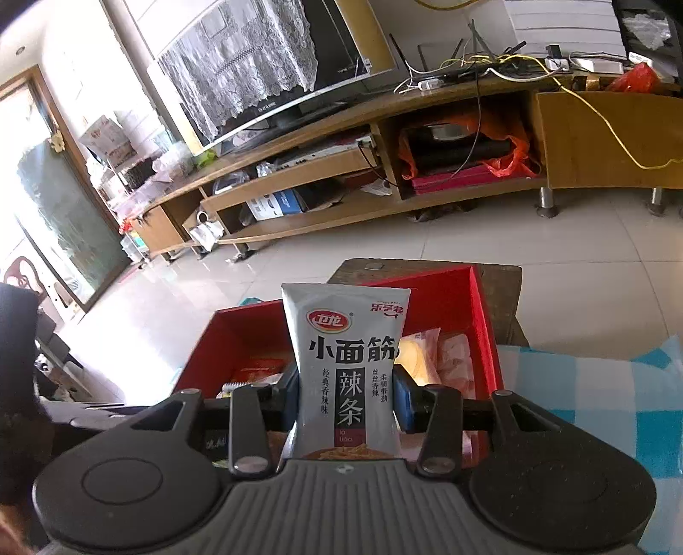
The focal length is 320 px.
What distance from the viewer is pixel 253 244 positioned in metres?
1.267

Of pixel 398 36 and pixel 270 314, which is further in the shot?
pixel 398 36

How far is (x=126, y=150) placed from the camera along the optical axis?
4.709 feet

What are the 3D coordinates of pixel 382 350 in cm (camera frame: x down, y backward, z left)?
(2.1, -12.4, -1.5)

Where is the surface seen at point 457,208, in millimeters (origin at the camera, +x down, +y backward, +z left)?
(-270, -898, -343)

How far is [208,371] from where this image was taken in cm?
31.2

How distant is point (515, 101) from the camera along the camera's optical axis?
0.672 m

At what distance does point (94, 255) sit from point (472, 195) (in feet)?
9.296

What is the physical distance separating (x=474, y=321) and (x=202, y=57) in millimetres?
1209

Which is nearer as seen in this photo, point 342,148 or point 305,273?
point 342,148

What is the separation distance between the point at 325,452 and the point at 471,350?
19.6cm

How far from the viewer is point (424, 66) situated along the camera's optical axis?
0.800 m

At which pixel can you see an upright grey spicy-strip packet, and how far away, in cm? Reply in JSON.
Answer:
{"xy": [345, 341], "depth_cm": 12.4}

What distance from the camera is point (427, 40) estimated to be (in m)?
0.759

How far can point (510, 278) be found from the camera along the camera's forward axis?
0.342 m

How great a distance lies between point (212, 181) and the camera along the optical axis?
1036 millimetres

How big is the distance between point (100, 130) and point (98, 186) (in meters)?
0.414

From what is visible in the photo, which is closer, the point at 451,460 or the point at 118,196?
the point at 451,460
